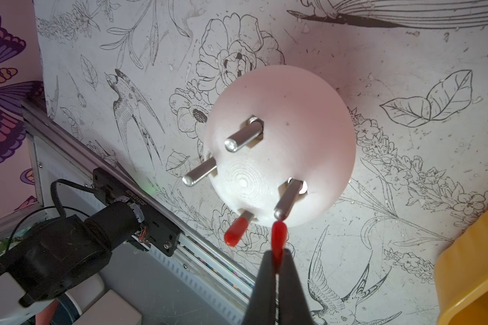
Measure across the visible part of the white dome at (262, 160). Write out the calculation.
True span: about 10.1 cm
Endpoints: (220, 198), (338, 94)
Span in the image = sqrt((338 - 220)^2 + (198 - 94)^2) = 157 px
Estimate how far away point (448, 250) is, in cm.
20.3
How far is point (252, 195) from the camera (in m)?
0.13
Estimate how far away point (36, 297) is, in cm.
25.2
